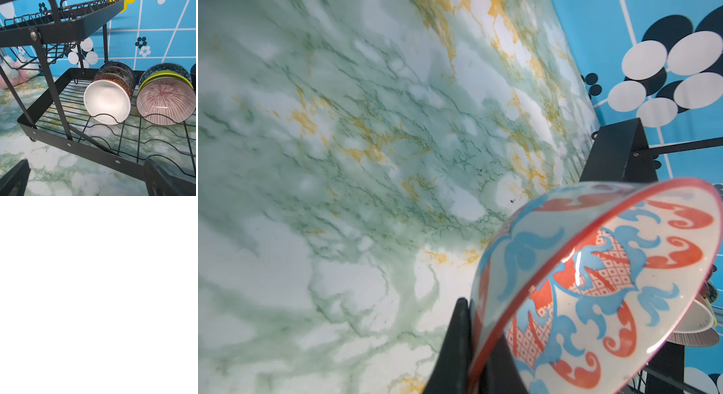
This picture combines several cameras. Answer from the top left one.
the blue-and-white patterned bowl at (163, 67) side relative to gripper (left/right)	right
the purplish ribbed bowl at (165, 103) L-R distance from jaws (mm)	201 to the right
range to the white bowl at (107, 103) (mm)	331
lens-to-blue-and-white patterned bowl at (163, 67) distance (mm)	288
